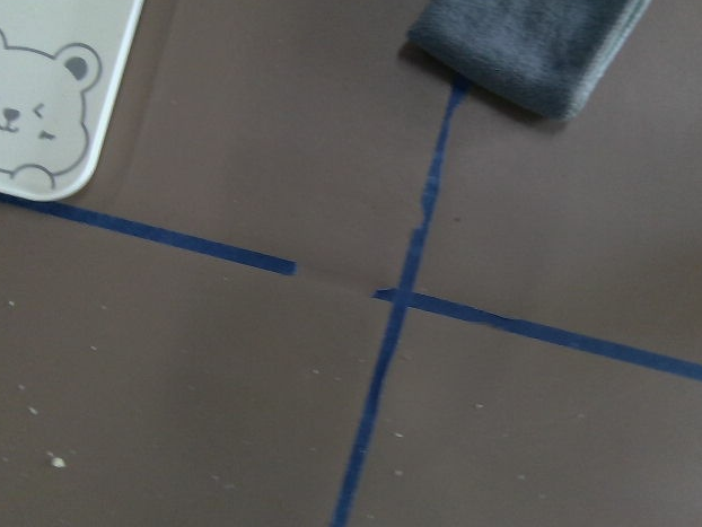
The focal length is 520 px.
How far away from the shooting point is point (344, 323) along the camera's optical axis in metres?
0.339

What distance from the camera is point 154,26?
35.7 centimetres

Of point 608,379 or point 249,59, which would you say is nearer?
point 608,379

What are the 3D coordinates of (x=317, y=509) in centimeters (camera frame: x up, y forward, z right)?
(-15.7, 33.3, -2.1)

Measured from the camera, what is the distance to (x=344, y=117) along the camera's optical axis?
34.7 cm

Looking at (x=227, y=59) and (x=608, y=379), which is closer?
(x=608, y=379)

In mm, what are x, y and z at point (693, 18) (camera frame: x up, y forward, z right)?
(161, 341, 225)

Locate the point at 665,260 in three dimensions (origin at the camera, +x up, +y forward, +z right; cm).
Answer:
(0.2, 33.1, 20.0)

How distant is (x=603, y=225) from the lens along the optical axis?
1.097 ft

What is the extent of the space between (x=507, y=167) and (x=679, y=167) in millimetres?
110

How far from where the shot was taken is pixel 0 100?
35.4 cm

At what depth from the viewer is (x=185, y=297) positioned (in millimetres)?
344

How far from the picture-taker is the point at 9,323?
34.8 centimetres

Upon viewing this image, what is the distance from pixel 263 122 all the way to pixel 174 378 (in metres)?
0.179

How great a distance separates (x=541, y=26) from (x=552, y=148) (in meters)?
0.077

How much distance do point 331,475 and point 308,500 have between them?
0.021 metres

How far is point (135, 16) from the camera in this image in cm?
35.5

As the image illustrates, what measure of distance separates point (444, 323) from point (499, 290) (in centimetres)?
4.1

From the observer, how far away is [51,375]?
13.59 inches

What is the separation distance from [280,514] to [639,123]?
0.342 m
